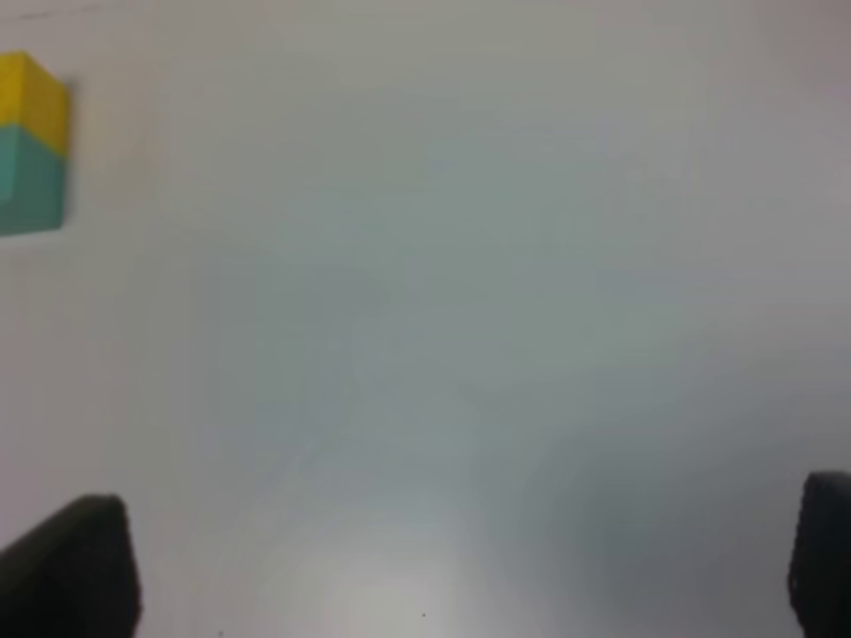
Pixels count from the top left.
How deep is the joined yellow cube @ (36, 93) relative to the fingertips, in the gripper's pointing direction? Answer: About 31.7 centimeters, forward only.
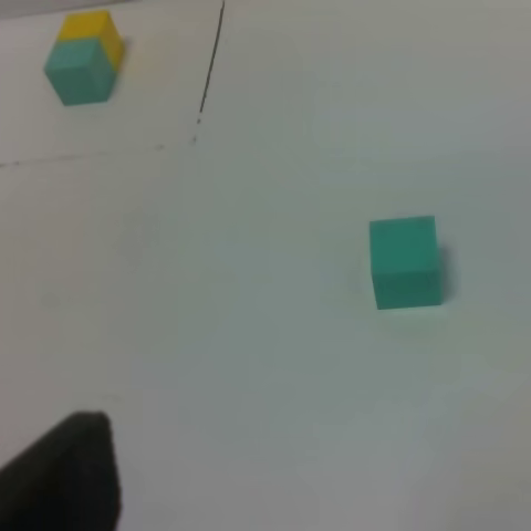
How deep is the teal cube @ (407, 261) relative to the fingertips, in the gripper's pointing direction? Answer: About 26.1 centimeters, forward only.
